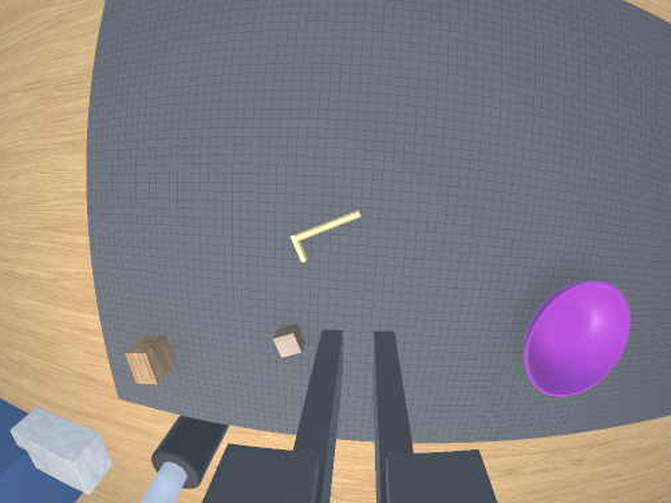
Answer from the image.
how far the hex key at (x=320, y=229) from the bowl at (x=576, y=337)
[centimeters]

34.1 centimeters

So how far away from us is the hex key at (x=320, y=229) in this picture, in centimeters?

37.0 centimeters

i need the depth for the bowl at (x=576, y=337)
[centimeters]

37.4 centimeters

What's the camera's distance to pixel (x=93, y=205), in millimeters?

397 millimeters

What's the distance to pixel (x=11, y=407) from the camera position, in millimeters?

1487 millimeters

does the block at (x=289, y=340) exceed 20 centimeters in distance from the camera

yep

